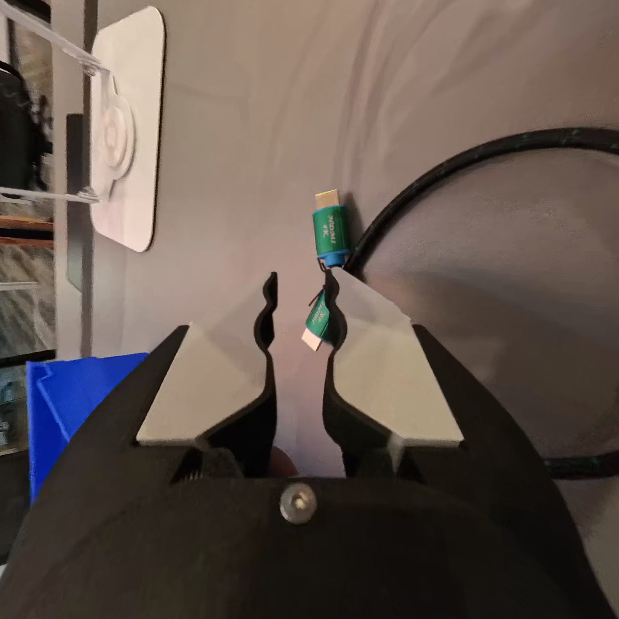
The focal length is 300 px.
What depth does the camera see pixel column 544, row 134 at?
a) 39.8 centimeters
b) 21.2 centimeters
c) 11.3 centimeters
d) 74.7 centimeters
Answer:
c
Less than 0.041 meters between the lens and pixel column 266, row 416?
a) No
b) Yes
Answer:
a
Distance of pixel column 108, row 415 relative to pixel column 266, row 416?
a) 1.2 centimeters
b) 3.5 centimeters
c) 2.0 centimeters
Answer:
b
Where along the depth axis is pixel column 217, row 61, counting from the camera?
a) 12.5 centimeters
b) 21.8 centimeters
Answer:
b
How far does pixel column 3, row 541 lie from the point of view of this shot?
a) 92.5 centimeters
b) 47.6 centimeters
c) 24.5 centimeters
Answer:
a
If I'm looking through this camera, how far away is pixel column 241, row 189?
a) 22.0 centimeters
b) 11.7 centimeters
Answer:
a
